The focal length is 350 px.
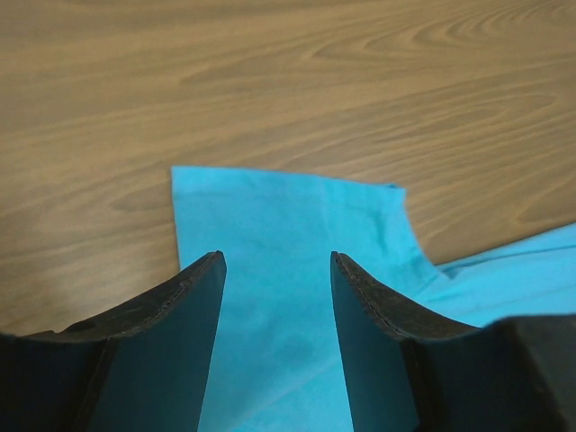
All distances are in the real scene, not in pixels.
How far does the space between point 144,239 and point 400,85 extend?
0.22m

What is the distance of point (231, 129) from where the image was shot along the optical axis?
0.24 metres

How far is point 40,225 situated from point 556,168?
16.18 inches

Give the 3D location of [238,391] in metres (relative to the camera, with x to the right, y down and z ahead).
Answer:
(-0.033, 0.108, 0.221)

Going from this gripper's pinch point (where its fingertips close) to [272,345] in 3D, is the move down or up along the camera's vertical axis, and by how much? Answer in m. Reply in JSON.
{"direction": "down", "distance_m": 0.065}

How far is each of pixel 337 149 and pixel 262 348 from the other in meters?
0.15

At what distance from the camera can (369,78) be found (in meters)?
0.27

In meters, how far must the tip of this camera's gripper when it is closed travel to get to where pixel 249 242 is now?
0.09

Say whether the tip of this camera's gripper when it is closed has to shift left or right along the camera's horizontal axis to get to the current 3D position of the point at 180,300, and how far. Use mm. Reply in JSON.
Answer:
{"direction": "left", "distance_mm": 23}

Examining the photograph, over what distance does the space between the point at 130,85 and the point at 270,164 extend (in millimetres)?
102

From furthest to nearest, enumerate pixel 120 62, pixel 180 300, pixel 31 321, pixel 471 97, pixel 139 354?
pixel 471 97, pixel 120 62, pixel 31 321, pixel 180 300, pixel 139 354

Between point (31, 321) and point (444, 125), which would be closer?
point (31, 321)

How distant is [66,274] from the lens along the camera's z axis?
0.673 feet

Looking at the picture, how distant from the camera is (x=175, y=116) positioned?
0.23 m

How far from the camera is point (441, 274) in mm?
265

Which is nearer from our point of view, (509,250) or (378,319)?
(378,319)

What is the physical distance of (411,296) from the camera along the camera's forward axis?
25.8cm

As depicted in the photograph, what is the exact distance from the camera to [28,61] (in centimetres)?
20.7

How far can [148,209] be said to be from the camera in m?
0.22

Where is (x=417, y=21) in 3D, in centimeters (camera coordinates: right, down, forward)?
(10.5, -16.5, 28.9)

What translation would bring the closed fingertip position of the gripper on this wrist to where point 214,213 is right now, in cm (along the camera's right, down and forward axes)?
(-4.4, -2.1, 8.2)

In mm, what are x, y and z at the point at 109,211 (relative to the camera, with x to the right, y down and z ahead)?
(-111, -6, 214)

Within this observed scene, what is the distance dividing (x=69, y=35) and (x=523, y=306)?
0.39 m

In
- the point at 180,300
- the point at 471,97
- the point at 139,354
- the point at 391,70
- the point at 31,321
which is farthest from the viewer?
the point at 471,97

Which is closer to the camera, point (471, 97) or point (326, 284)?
point (326, 284)

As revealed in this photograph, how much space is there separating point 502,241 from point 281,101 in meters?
0.22

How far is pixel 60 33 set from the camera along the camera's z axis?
0.21m
